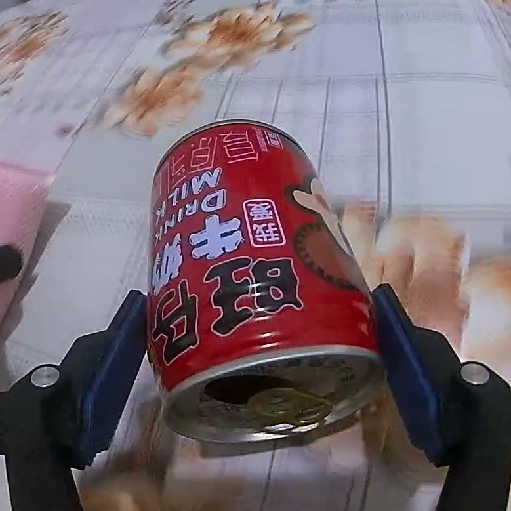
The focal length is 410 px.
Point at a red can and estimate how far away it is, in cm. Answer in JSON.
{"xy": [262, 344], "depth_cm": 8.2}
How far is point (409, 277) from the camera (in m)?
0.157
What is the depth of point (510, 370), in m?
0.122
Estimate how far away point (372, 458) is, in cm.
11.8
